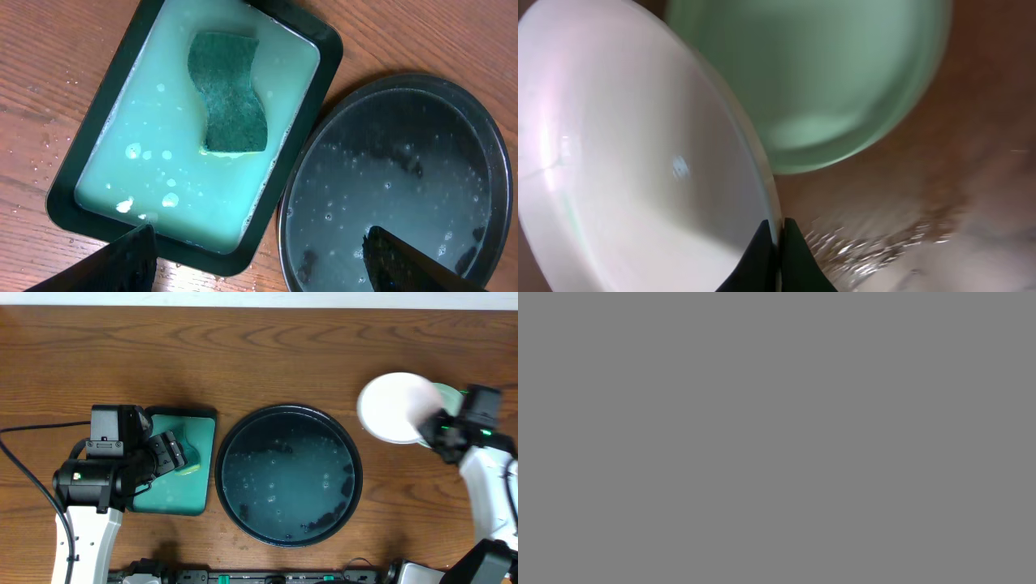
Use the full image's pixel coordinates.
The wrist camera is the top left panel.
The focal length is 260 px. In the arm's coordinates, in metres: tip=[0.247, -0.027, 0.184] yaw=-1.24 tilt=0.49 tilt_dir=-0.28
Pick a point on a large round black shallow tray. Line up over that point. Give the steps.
Large round black shallow tray: pixel (405, 187)
Spot straight below the gripper: (208, 167)
Error right in the image ≈ 0.260 m
Error up in the image ≈ -0.034 m
Image right, in the arm's axes = (cos(yaw), sin(yaw)) = (cos(-1.24), sin(-1.24)) = (0.325, -0.946)
Image up, in the arm's axes = (-sin(yaw), cos(yaw)) = (0.946, 0.325)
Move = error right · image right + error up · image up = 0.260 · (0.325, -0.946) + (-0.034) · (0.946, 0.325) = (0.052, -0.257) m
Target = tip + move = (0.247, -0.027) + (0.052, -0.257) = (0.299, -0.284) m
Distance to move = √(0.052² + (-0.257)²) = 0.262 m
Lined up to begin with (within 0.02 m)? 0.262 ≥ 0.02, so no
